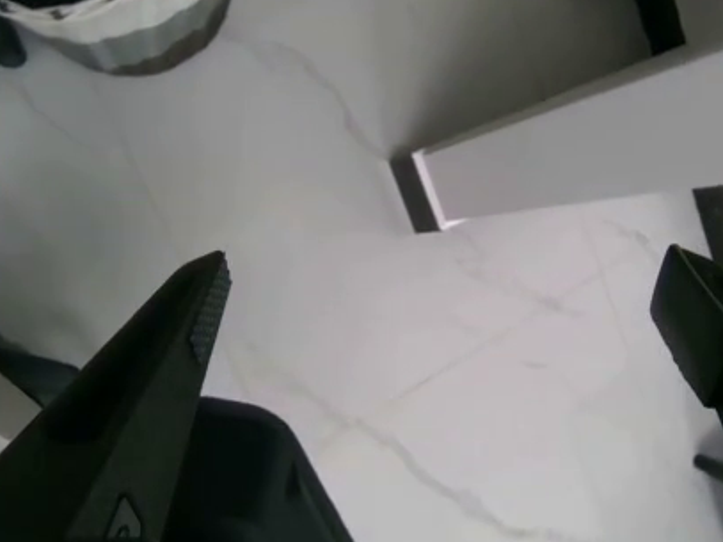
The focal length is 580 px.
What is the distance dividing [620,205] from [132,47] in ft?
3.51

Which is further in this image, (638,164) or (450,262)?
(450,262)

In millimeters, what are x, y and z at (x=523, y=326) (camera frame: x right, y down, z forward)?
(344, 116, 1204)

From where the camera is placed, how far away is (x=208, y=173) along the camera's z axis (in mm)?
951

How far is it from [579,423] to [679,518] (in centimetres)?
45.2

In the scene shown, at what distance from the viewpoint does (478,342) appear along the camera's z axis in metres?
1.16

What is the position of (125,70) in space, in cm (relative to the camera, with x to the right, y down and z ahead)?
(-32.3, -27.5, 81.1)

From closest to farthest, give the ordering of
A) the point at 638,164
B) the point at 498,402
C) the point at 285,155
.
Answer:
1. the point at 638,164
2. the point at 285,155
3. the point at 498,402

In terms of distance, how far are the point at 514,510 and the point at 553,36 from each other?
3.362 ft

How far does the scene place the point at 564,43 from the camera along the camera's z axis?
124.2 cm

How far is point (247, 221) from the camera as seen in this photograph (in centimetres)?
97.6

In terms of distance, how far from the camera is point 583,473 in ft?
4.17

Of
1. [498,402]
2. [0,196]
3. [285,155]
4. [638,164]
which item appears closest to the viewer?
[638,164]

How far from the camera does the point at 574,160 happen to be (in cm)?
68.5

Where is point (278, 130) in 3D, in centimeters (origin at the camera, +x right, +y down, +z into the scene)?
(-14.1, -23.9, 99.5)

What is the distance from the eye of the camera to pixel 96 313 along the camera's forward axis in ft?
2.94

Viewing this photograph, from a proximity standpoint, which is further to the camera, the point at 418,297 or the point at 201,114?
the point at 418,297

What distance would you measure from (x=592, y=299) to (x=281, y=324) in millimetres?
721

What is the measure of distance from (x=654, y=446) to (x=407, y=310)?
2.554ft

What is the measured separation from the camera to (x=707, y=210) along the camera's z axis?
1.39 metres

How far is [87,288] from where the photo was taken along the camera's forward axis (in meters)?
0.89

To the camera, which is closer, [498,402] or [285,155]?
[285,155]

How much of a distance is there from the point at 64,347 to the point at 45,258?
134mm
